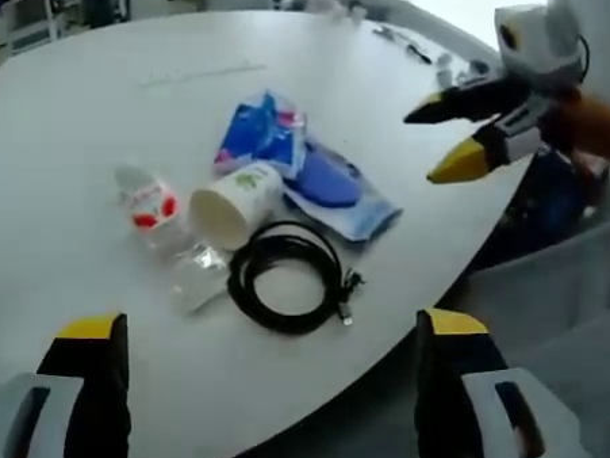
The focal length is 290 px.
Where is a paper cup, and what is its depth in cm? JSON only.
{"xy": [236, 205], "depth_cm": 25.0}
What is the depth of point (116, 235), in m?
0.28
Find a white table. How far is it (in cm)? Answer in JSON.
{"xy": [73, 132], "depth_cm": 38.9}
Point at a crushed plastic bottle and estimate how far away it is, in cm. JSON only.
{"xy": [157, 216], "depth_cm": 24.2}
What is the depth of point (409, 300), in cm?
27.5
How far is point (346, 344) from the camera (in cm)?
23.8
